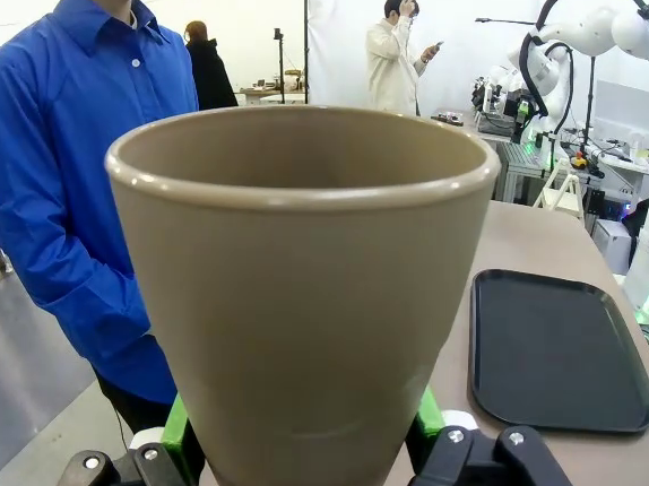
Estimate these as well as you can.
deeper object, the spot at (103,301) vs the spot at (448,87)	The spot at (448,87).
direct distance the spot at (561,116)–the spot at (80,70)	7.3 ft.
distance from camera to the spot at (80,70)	1.5 ft.
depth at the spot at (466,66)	9.1 ft.
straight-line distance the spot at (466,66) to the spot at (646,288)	8.2 ft.
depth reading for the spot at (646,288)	2.5 ft.
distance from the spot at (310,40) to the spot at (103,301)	8.9 ft.
